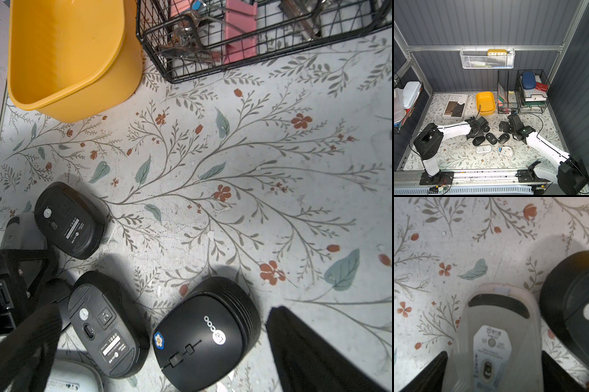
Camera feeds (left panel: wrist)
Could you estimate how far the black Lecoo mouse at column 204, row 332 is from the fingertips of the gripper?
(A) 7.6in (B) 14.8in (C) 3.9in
C
